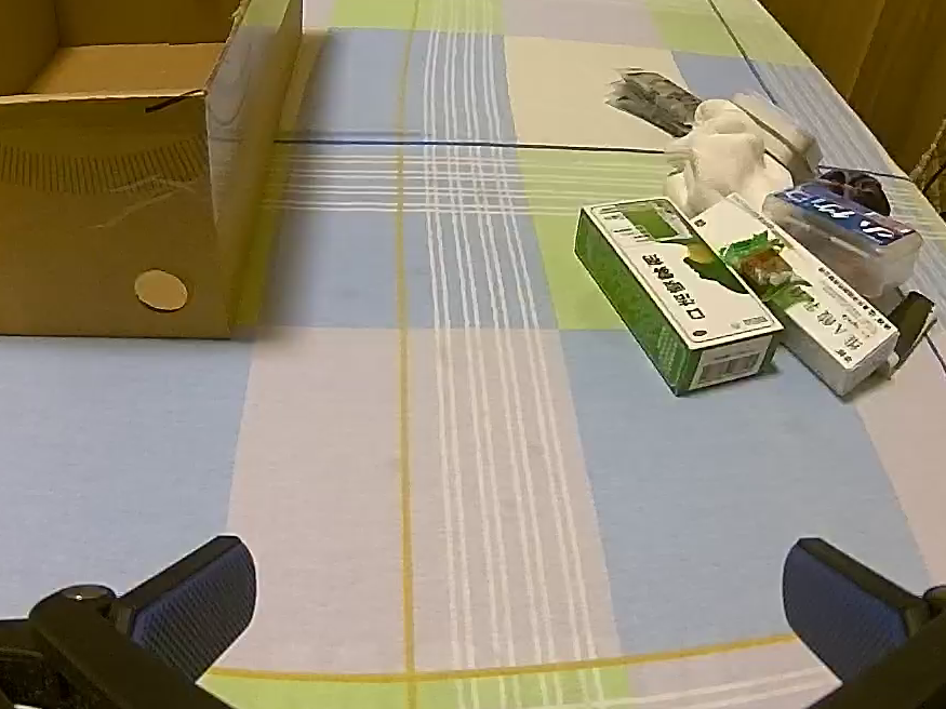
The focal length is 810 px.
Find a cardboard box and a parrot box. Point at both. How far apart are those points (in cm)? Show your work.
Cardboard box: at (45, 148), depth ≈ 27.4 cm
Parrot box: at (682, 304), depth ≈ 37.7 cm
Offset in the image plane ≈ 27.1 cm
Depth offset = 37.7 - 27.4 = 10.3 cm
Distance = sqrt(offset in the image plane^2 + depth offset^2) = sqrt(27.1^2 + 10.3^2) = 29.0 cm
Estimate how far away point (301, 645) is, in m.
0.26
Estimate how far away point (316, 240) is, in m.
0.43
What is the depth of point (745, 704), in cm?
27.0
